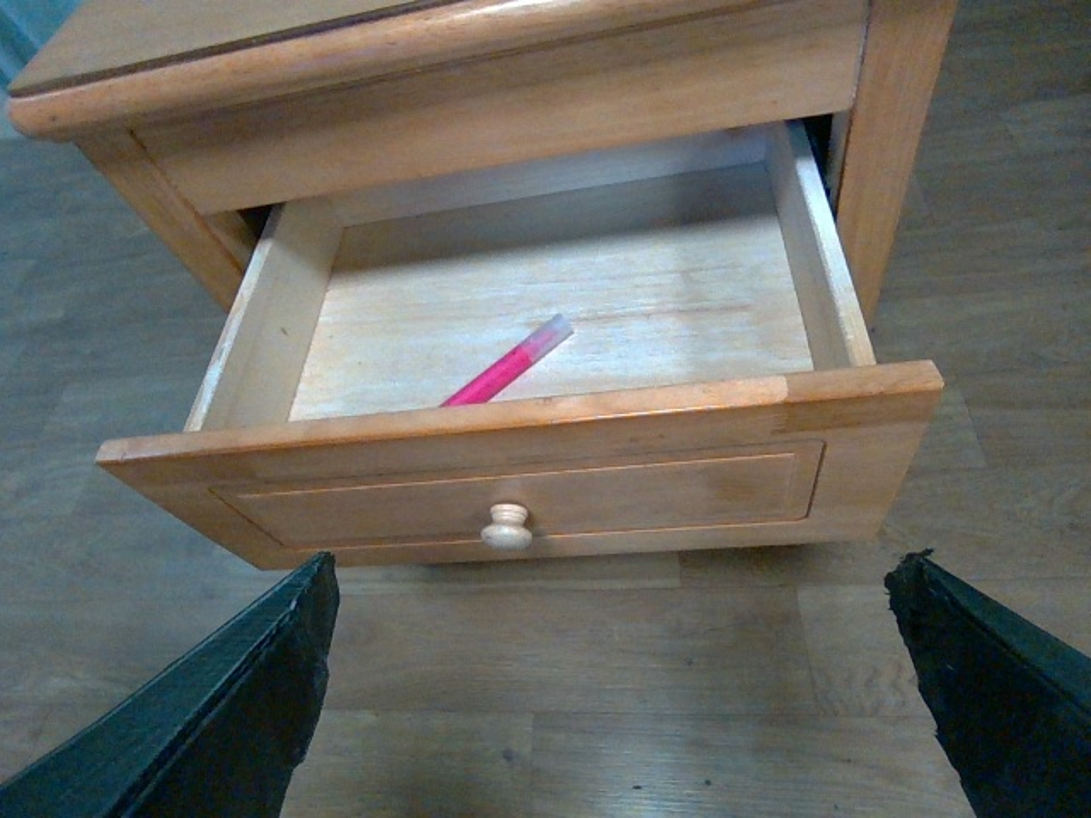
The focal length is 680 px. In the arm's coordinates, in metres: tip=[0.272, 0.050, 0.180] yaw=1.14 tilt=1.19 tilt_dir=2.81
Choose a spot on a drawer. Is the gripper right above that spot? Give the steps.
Drawer: pixel (513, 495)
Spot straight below the gripper: below the image
Offset right in the image ≈ -0.066 m
Offset up in the image ≈ 0.122 m
Image right, in the arm's axes = (cos(yaw), sin(yaw)) = (cos(1.14), sin(1.14)) = (0.418, 0.909)
Image up, in the arm's axes = (-sin(yaw), cos(yaw)) = (-0.909, 0.418)
Move = offset right × image right + offset up × image up = -0.066 × (0.418, 0.909) + 0.122 × (-0.909, 0.418) = (-0.138, -0.009) m
Target = tip + move = (0.272, 0.050) + (-0.138, -0.009) = (0.134, 0.041) m
Length of the move = √((-0.138)² + (-0.009)²) = 0.138 m
Lined up (within 0.02 m)? 0.138 ≥ 0.02, so no
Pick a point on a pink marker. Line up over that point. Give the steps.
Pink marker: pixel (507, 362)
Spot straight below the gripper: below the image
Offset right in the image ≈ -0.084 m
Offset up in the image ≈ 0.239 m
Image right, in the arm's axes = (cos(yaw), sin(yaw)) = (cos(1.14), sin(1.14)) = (0.418, 0.909)
Image up, in the arm's axes = (-sin(yaw), cos(yaw)) = (-0.909, 0.418)
Move = offset right × image right + offset up × image up = -0.084 × (0.418, 0.909) + 0.239 × (-0.909, 0.418) = (-0.252, 0.024) m
Target = tip + move = (0.272, 0.050) + (-0.252, 0.024) = (0.020, 0.074) m
Length of the move = √((-0.252)² + 0.024²) = 0.253 m
Already lined up (within 0.02 m)? 0.253 ≥ 0.02, so no
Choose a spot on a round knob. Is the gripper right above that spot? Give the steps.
Round knob: pixel (507, 527)
Spot straight below the gripper: below the image
Offset right in the image ≈ -0.072 m
Offset up in the image ≈ 0.110 m
Image right, in the arm's axes = (cos(yaw), sin(yaw)) = (cos(1.14), sin(1.14)) = (0.418, 0.909)
Image up, in the arm's axes = (-sin(yaw), cos(yaw)) = (-0.909, 0.418)
Move = offset right × image right + offset up × image up = -0.072 × (0.418, 0.909) + 0.110 × (-0.909, 0.418) = (-0.130, -0.019) m
Target = tip + move = (0.272, 0.050) + (-0.130, -0.019) = (0.142, 0.031) m
Length of the move = √((-0.130)² + (-0.019)²) = 0.131 m
Lined up (within 0.02 m)? 0.131 ≥ 0.02, so no
